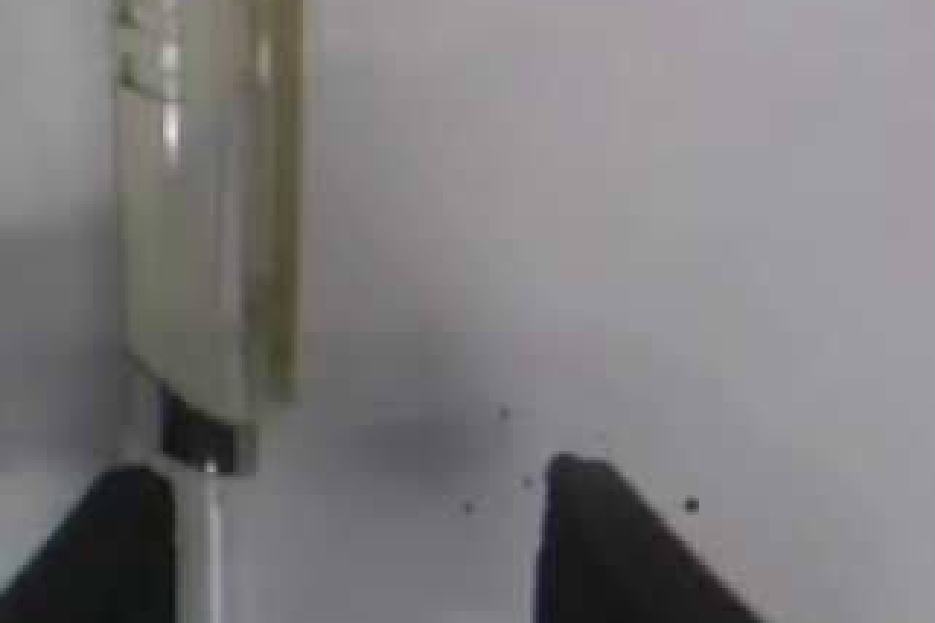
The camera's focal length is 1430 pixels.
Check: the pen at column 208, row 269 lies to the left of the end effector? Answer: Yes
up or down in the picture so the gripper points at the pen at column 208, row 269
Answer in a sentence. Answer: Per the wrist feed, pointing the jaws at the pen at column 208, row 269 needs a move up.
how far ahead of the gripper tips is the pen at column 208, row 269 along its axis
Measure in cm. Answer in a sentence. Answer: The forward offset of the pen at column 208, row 269 from the gripper's fingertips along the gripper's pointing direction is 0.7 cm.
